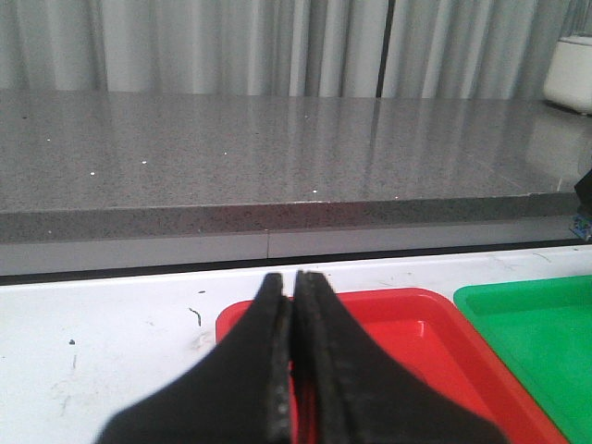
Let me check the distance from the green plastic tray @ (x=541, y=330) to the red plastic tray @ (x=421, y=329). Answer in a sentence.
My estimate is 13.7 cm.
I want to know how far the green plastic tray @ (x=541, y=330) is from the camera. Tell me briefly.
Around 51.8 cm.
